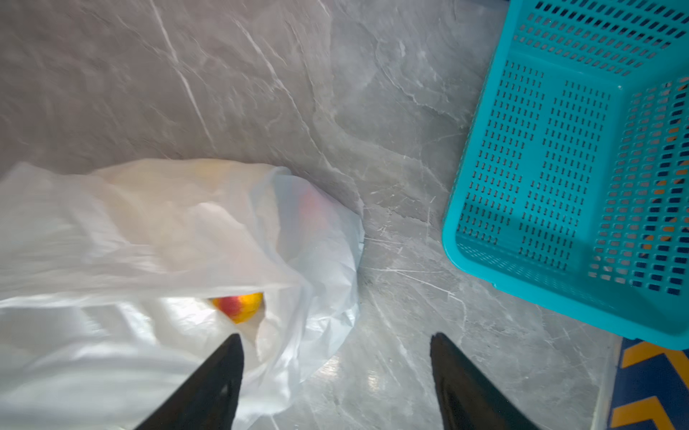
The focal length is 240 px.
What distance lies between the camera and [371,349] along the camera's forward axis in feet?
1.111

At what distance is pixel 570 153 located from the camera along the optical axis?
0.352 metres

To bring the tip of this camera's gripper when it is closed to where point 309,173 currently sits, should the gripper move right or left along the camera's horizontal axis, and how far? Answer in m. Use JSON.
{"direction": "left", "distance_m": 0.042}

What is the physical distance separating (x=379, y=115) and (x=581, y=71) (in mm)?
303

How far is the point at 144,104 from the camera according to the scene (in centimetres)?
37.6

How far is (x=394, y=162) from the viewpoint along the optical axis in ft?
1.182

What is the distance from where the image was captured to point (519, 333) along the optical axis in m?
0.336

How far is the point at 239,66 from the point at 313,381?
452 millimetres

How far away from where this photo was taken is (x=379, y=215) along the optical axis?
0.354 metres

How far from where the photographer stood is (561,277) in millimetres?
331

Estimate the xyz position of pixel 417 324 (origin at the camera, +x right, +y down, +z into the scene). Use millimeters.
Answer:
(114, 150, 340)

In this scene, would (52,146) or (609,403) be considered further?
(52,146)

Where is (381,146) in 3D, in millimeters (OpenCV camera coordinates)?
(67, -91, 363)

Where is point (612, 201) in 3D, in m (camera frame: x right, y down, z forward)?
(0.377, -0.011, 0.330)

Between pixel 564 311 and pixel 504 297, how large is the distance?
10.6 cm

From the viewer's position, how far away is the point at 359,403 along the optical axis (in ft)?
1.095

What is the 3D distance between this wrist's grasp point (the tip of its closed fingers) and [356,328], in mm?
269

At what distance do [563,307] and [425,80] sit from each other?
1.044 ft

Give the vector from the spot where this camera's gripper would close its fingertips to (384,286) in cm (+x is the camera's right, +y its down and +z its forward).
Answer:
(6.8, 5.0, 25.0)

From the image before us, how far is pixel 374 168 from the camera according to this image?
360 mm

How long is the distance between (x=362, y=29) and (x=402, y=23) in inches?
2.49

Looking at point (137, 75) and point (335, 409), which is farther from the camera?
point (137, 75)

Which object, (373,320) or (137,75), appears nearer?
(373,320)

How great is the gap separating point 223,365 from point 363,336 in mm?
296

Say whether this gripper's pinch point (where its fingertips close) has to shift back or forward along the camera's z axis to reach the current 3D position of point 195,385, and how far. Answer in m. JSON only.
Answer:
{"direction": "back", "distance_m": 0.026}
